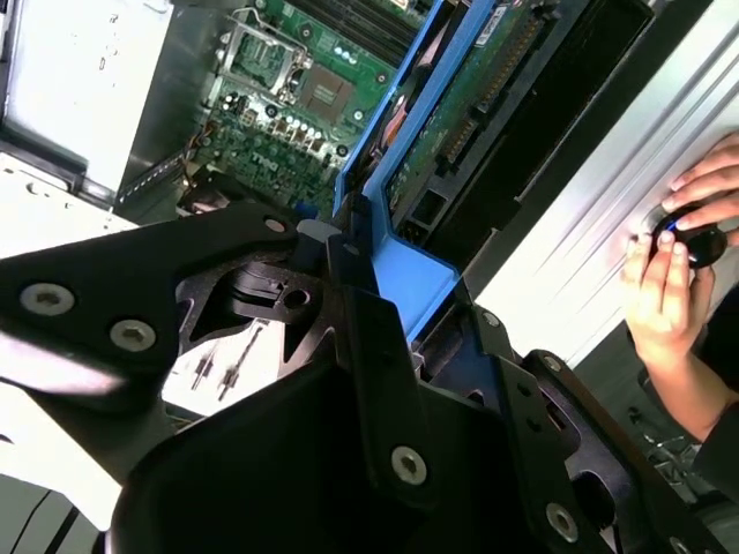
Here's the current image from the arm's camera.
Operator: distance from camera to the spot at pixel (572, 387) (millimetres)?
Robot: 116 mm
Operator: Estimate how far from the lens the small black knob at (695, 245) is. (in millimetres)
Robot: 449 mm
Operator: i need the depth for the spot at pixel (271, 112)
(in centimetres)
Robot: 42.0 cm
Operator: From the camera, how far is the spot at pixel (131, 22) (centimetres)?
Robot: 26.3 cm
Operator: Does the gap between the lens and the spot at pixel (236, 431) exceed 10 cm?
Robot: no
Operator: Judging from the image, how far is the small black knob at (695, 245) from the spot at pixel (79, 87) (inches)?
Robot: 21.2 in
